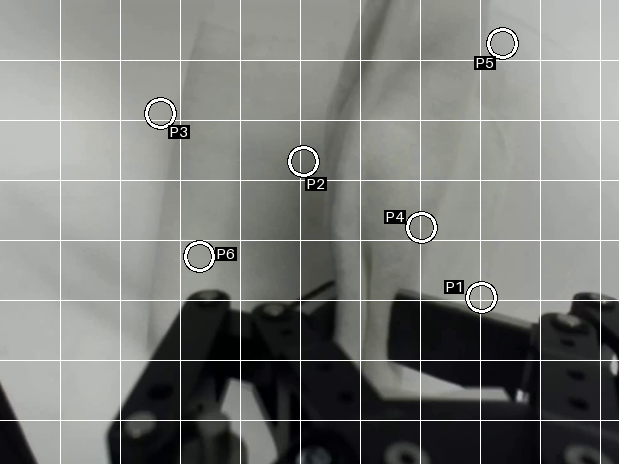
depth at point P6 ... 24 cm
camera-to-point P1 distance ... 27 cm
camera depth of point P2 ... 24 cm
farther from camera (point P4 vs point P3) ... point P3
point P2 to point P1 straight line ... 13 cm
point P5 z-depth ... 25 cm
